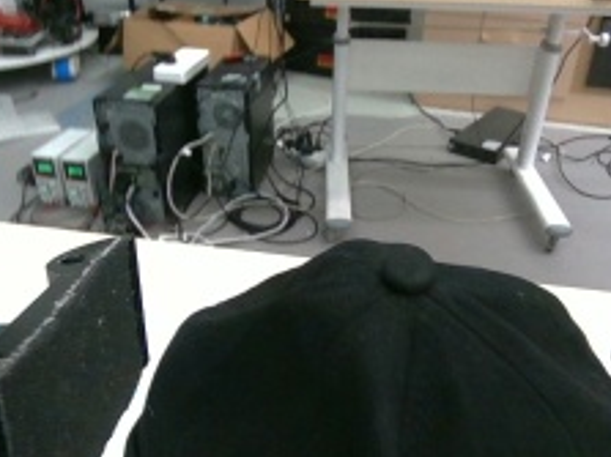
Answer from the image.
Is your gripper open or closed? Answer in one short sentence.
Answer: I can't tell for sure, because only one side of the gripper seems to be in view.
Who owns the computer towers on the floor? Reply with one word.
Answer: Unknown
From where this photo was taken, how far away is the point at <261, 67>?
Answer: About 1.78 m from the camera.
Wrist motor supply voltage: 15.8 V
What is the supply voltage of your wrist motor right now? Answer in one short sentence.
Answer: My wrist motor supply voltage is 15.8 V.
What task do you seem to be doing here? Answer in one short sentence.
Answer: I seem to be reaching for or handling a black cap at a white table.
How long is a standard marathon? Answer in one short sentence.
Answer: A standard marathon is about 42.2 kilometres long.
